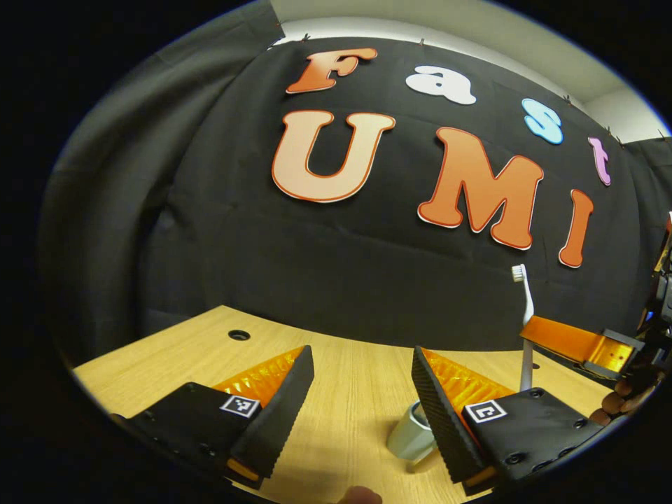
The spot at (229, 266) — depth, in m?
Around 0.659 m.
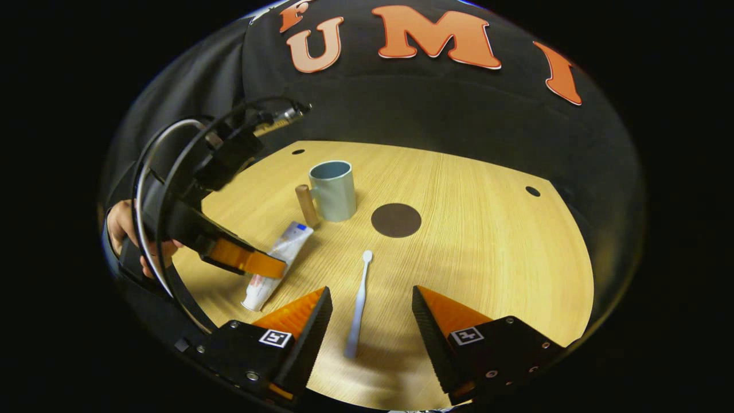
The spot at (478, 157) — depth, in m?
Around 0.536 m.
